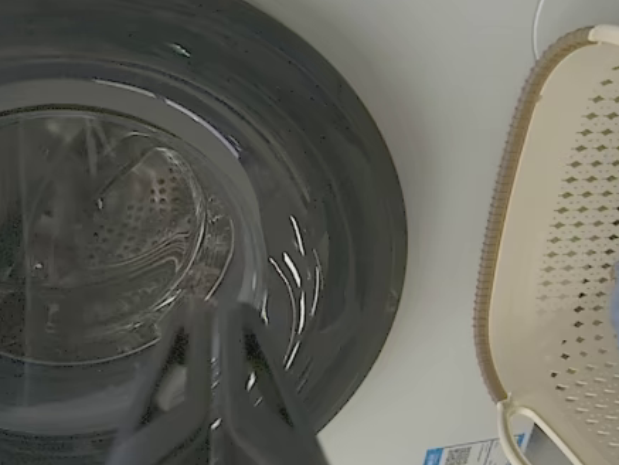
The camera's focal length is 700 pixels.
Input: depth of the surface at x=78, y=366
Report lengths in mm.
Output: About 568mm
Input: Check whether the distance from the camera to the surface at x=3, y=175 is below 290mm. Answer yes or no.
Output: No
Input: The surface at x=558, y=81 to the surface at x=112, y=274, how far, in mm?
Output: About 358mm
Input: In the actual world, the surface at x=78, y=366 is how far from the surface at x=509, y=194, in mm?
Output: About 366mm
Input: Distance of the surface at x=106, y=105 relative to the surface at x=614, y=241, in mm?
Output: About 387mm
